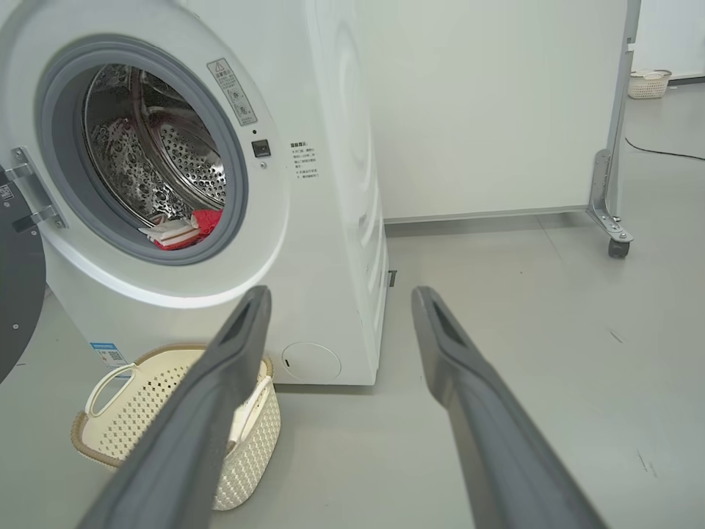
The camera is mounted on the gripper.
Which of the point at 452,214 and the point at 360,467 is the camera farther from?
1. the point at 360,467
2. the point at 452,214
2. the point at 452,214
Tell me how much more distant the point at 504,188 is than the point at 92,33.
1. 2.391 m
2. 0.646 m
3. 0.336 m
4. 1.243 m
2. 0.646 m
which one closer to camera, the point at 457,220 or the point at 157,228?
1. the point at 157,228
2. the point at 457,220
1. the point at 157,228
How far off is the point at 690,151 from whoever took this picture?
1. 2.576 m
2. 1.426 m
2. 1.426 m
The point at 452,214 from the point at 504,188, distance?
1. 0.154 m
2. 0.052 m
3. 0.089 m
1. 0.154 m
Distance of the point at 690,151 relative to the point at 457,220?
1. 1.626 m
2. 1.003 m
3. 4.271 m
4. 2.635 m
2. 1.003 m
